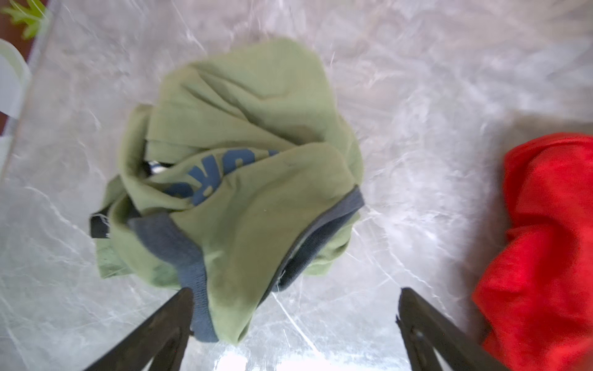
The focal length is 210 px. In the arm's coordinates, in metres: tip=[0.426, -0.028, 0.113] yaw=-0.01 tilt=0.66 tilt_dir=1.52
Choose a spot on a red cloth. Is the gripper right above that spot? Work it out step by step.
Red cloth: at (534, 290)
Where the gripper would land: (291, 277)
Offset right in the picture ≈ 0.184 m
Offset up in the picture ≈ -0.012 m
Picture right, in the arm's axes = (cos(yaw), sin(yaw)) = (cos(-0.01), sin(-0.01)) = (1.000, -0.010)
Picture up, in the arm's axes = (-sin(yaw), cos(yaw)) = (0.010, 1.000)
Move = offset right × picture right + offset up × picture up = 0.184 × (1.000, -0.010) + (-0.012) × (0.010, 1.000) = (0.184, -0.014) m
New position = tip + move = (0.426, -0.028) + (0.184, -0.014) = (0.610, -0.042) m
Length of the move = √(0.184² + (-0.014)²) = 0.185 m
Lined up (within 0.02 m)? 0.185 ≥ 0.02, so no
